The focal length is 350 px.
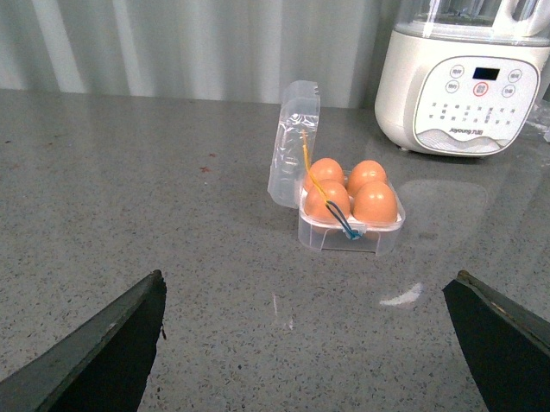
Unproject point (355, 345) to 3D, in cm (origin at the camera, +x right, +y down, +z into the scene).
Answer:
(5.6, 9.7, 23.7)

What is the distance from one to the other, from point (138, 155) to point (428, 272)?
39.9cm

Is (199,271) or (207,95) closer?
(199,271)

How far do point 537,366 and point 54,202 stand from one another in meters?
0.426

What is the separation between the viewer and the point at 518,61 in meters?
0.431

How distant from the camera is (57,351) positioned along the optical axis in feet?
0.219

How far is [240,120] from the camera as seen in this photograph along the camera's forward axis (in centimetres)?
64.8

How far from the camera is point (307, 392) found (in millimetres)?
207

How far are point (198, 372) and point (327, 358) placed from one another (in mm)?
85

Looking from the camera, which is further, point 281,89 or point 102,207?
point 281,89

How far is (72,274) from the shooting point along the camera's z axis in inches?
11.13

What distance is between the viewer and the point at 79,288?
27.0cm

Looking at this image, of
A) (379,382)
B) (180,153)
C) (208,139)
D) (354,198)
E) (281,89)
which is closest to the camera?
(379,382)

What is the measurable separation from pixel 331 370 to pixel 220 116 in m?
0.547

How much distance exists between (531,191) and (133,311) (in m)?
0.529

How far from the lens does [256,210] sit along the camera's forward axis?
37.8cm

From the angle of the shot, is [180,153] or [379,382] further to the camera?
[180,153]

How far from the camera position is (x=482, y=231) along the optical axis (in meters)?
0.367

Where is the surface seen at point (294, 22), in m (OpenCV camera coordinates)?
(0.039, -0.359, 0.677)

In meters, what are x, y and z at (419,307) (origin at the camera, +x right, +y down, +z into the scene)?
(0.114, 0.080, 0.270)

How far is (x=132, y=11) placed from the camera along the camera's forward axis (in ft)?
2.207

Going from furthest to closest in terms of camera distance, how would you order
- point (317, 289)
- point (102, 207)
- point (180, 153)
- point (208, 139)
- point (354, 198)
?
point (208, 139), point (180, 153), point (102, 207), point (354, 198), point (317, 289)

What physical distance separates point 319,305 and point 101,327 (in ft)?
0.700
